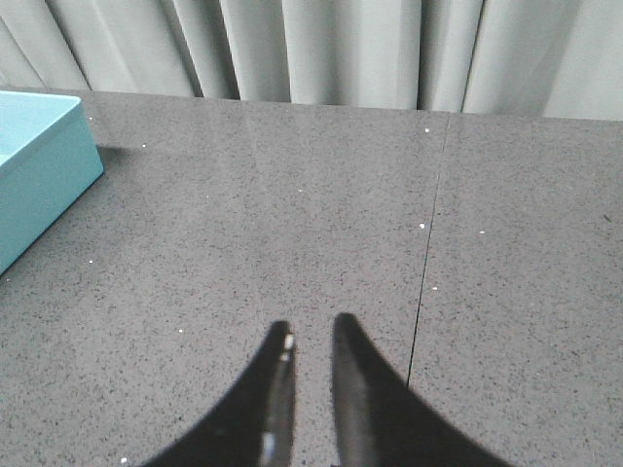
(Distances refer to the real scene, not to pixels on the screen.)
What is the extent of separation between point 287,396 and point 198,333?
36.7 cm

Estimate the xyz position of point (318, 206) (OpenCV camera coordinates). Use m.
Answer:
(0.012, -0.018, 0.542)

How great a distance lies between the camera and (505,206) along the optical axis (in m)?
0.512

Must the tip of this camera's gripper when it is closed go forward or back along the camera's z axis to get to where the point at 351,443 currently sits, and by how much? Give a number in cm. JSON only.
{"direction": "back", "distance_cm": 4.0}

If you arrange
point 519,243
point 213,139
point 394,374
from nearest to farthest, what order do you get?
point 394,374 < point 519,243 < point 213,139

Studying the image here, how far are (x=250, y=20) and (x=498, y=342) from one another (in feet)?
1.746

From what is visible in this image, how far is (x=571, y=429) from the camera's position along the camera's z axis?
1.117 ft

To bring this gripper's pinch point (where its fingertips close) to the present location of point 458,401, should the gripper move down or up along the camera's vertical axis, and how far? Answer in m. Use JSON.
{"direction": "down", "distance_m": 0.103}

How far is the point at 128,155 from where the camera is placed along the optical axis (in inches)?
25.85

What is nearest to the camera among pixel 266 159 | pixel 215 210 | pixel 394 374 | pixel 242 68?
pixel 394 374

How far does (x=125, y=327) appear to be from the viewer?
0.443 metres

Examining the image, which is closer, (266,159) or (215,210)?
(215,210)

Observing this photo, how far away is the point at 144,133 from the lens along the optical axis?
2.273ft

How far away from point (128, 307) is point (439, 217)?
327 mm

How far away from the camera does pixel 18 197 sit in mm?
503

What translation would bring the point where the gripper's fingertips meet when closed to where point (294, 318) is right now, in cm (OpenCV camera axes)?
(-1.6, 5.5, 31.5)

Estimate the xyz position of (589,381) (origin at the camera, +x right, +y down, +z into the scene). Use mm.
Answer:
(212, 120, 364)

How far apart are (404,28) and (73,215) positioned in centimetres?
45.9

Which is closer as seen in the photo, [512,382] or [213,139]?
[512,382]

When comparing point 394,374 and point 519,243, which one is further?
point 519,243

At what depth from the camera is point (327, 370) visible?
0.392 m

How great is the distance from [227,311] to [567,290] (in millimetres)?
305

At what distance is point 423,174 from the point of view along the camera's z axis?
56.5 cm

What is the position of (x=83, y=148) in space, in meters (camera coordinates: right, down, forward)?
(-0.271, -0.089, 0.581)

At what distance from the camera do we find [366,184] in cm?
56.3

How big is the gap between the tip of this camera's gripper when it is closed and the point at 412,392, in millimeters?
39

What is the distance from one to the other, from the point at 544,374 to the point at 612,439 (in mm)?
59
